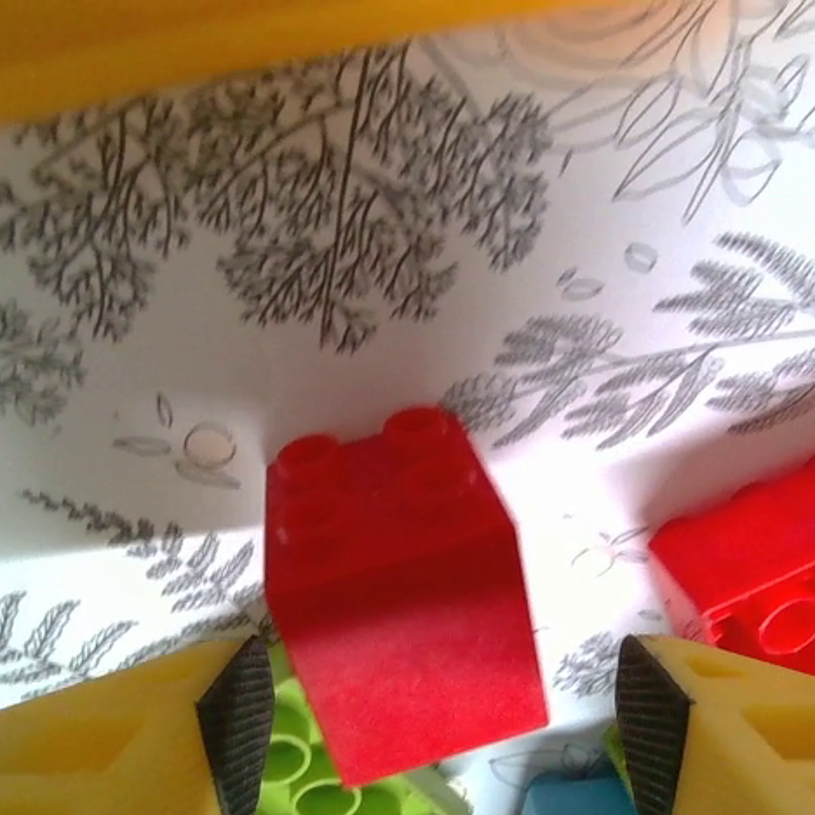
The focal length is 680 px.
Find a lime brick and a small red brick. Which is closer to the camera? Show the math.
Lime brick: at (321, 793), depth ≈ 12.8 cm
Small red brick: at (399, 603), depth ≈ 8.1 cm
Comparison: 8.1 < 12.8
Closer: small red brick
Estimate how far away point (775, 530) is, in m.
0.116
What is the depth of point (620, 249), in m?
0.103
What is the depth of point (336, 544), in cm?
8.5
